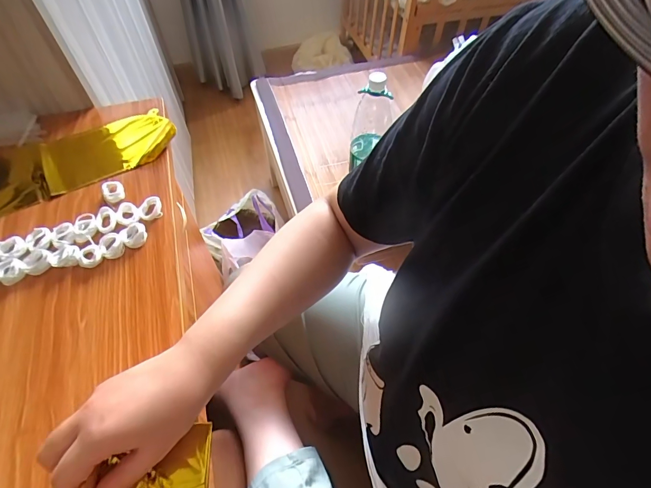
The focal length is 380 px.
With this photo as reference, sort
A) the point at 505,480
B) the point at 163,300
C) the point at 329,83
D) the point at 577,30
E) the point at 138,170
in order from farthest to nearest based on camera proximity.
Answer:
1. the point at 329,83
2. the point at 138,170
3. the point at 163,300
4. the point at 505,480
5. the point at 577,30

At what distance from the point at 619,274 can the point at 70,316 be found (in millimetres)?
465

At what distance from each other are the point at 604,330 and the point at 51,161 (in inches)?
25.43

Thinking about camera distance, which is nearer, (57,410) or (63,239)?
(57,410)

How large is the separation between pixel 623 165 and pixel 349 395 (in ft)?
1.59

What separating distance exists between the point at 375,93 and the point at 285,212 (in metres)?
1.00

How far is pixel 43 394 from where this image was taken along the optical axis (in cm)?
34.9

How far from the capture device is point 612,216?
190 mm

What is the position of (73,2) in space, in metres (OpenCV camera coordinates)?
(-0.436, -0.419, 0.652)

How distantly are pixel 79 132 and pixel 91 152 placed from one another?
0.106 ft

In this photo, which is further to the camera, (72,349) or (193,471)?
(72,349)

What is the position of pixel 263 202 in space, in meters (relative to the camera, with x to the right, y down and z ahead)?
(-0.190, -0.128, 1.161)

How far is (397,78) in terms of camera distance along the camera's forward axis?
1.23 meters

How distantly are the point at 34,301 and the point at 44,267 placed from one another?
43mm

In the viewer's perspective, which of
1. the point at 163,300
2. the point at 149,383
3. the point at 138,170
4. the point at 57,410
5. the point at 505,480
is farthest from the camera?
the point at 138,170

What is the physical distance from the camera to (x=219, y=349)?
31.9cm

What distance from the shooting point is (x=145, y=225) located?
46.2 cm

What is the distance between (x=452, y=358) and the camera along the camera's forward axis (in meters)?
0.27

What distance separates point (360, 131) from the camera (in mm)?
792

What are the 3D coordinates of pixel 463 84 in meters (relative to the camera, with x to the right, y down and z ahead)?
(0.095, -0.111, 0.261)

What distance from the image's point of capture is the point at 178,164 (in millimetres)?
1326

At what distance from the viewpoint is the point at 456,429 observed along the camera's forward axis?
0.27 metres

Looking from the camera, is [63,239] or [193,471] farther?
[63,239]
